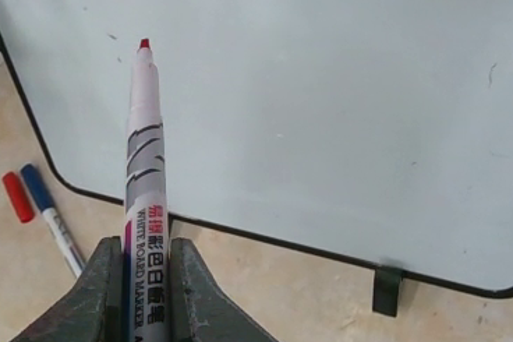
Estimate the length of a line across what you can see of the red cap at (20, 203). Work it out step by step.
Real span ≈ 4.3 cm
Edges: (8, 172), (28, 221)
Apparent span = √((28 − 8)² + (221 − 172)²) = 53 px
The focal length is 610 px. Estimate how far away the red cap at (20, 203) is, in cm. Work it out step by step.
Distance = focal length × real span / apparent span = 610 × 4.3 / 53 = 49.5 cm
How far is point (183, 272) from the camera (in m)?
0.113
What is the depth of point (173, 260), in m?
0.121
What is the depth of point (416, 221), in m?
0.266
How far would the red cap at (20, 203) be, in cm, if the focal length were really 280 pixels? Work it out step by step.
Distance = focal length × real span / apparent span = 280 × 4.3 / 53 = 22.7 cm
